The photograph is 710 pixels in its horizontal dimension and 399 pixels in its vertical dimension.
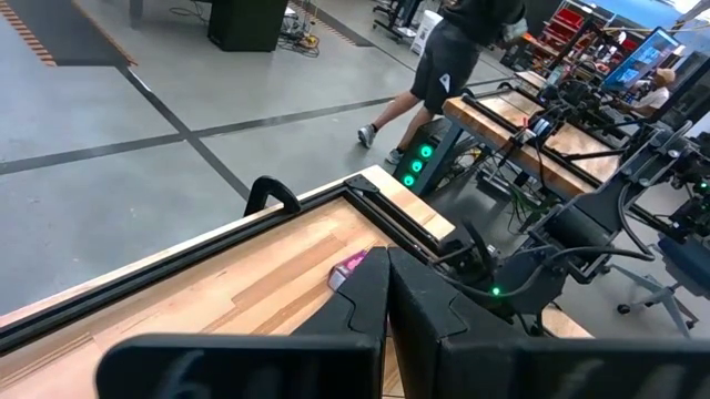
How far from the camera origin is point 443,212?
92.64 inches

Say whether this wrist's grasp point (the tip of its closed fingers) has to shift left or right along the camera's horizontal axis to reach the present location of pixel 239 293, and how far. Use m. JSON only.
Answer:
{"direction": "left", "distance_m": 0.174}

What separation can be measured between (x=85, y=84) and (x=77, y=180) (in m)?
0.882

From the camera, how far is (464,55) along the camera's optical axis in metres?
1.970

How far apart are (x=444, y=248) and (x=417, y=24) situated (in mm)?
6189

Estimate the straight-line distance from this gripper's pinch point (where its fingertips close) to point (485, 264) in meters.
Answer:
0.377

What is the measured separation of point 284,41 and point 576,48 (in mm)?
2762

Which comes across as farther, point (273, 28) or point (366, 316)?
point (273, 28)

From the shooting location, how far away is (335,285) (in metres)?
0.568

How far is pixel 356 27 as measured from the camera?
547.1cm

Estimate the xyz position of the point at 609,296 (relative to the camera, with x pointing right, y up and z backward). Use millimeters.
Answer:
(1693, -632, -2382)

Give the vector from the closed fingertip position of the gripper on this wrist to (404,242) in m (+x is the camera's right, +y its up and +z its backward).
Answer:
(0.082, -0.059, -0.596)

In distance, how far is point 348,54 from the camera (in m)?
4.375

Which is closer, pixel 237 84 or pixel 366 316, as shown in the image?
pixel 366 316

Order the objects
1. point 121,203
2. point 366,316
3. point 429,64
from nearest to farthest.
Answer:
1. point 366,316
2. point 121,203
3. point 429,64

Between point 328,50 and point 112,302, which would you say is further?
point 328,50

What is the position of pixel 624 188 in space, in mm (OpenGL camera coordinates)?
(338, 17, -450)

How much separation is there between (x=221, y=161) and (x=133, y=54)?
1287 mm

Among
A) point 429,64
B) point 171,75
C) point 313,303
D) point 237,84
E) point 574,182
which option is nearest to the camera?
point 313,303

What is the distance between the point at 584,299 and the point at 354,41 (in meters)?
4.169

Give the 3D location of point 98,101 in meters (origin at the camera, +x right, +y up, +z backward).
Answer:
(-1.491, 0.582, -2.045)

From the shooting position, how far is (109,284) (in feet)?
1.385

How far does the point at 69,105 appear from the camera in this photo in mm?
1924

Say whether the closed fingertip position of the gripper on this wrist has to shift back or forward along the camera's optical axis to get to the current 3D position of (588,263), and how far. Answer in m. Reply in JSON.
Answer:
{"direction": "forward", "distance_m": 0.308}

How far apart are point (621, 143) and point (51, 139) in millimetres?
3107

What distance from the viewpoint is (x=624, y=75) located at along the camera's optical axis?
240.4 cm

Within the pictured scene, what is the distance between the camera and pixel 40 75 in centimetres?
202.6
